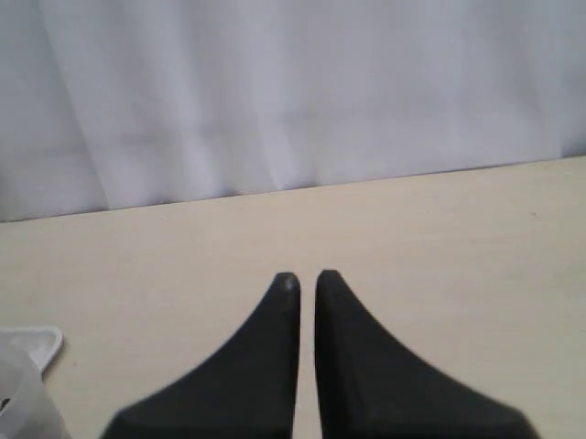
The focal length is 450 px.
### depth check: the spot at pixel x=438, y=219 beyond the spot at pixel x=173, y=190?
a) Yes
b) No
b

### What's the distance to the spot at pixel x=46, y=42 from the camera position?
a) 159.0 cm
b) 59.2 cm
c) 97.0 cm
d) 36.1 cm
b

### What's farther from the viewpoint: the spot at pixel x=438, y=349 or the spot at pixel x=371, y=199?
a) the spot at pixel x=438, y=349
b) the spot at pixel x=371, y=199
b

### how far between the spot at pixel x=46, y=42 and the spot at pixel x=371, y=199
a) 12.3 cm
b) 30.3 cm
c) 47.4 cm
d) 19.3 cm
c

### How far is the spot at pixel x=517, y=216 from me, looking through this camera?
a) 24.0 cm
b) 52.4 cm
b

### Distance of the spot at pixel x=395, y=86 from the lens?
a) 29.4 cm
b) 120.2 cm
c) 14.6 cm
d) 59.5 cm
d

